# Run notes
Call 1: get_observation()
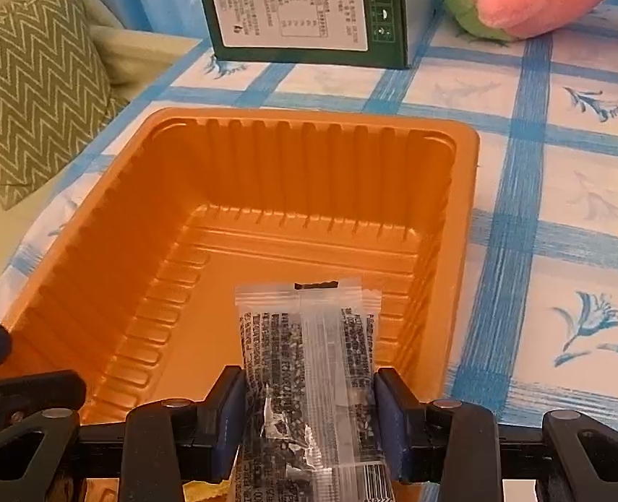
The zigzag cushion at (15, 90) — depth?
37.6 inches
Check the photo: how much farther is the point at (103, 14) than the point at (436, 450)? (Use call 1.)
43.5 inches
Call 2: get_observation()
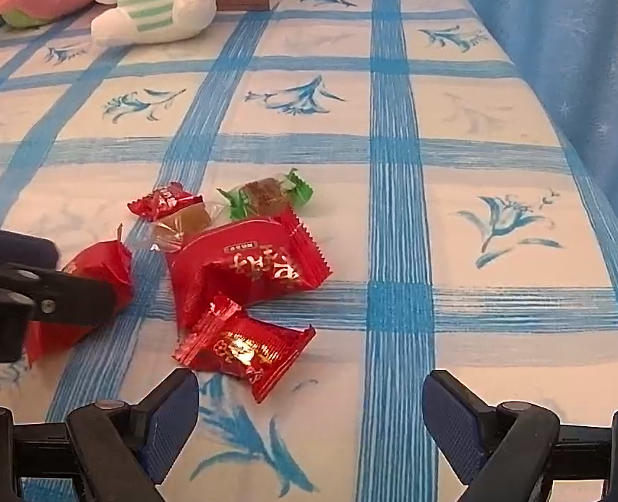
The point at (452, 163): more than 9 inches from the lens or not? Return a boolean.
true
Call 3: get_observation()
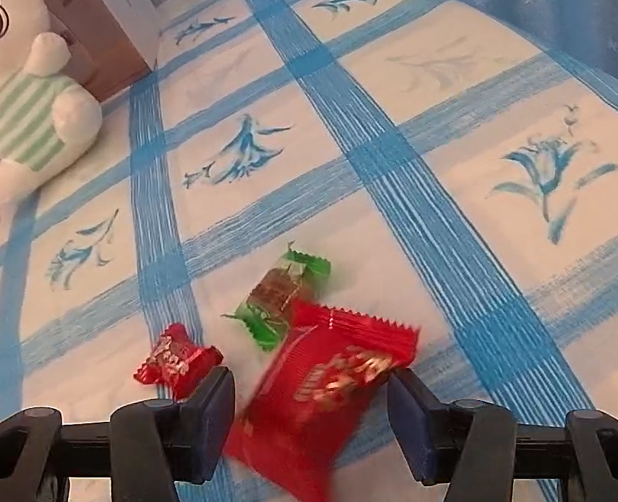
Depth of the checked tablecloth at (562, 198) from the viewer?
7.7 inches
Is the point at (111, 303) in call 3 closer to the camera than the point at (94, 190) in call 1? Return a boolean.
true
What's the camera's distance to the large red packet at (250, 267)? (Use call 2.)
8.4 inches
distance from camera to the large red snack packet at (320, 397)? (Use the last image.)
6.0 inches
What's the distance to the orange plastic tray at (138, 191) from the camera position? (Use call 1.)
12.8 inches
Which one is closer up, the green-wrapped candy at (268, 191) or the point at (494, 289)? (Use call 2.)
the point at (494, 289)
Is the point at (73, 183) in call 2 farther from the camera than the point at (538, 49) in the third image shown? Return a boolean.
true
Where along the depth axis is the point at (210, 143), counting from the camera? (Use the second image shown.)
12.4 inches
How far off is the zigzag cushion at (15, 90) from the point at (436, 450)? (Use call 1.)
44.2 inches
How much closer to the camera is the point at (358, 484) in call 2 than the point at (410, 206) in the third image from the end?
5.9 inches
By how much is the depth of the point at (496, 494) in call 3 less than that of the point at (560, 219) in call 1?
9.8 inches
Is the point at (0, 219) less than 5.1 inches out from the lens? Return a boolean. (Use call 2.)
false
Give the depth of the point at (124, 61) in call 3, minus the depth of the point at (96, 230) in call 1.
4.6 inches
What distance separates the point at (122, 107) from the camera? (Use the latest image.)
15.9 inches
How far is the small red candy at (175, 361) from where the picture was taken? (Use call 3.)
8.0 inches
